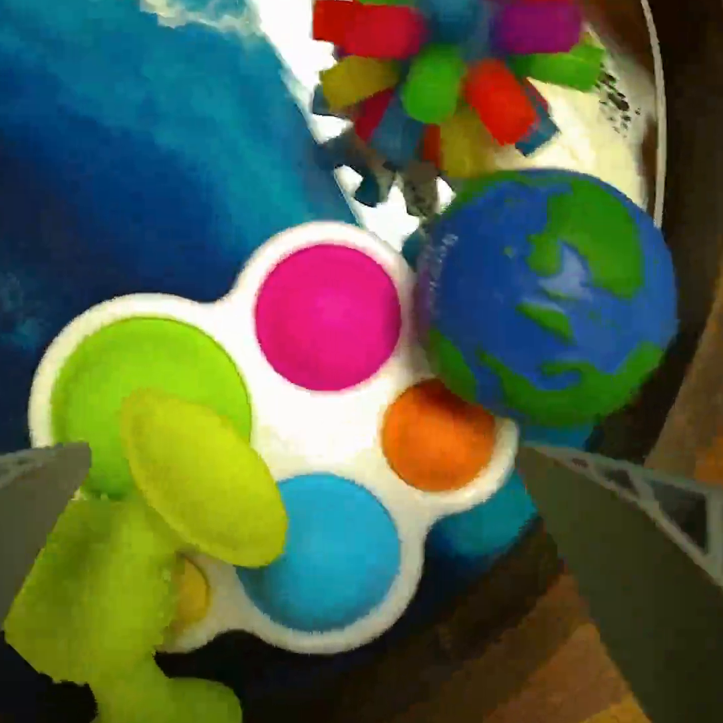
The physical width of the globe ball comes out to 59 millimetres.
In this image, the depth of the lime-green suction-cup toy is roughly 146 millimetres.
Comparing the globe ball and the white pop board, the smaller distance from the camera belongs to the globe ball.
From the white pop board at (328, 317) to the globe ball at (551, 295) it is 70 millimetres.
